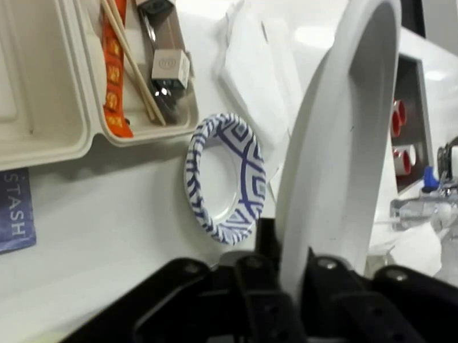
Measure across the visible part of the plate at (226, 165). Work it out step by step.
Actual span ~ 14.7 cm
Opposite edges: (224, 114), (224, 243)
Span in the image = 243 - 114 = 129 px
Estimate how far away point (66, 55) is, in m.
0.333
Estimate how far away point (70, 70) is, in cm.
33.4
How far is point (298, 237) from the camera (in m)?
0.130
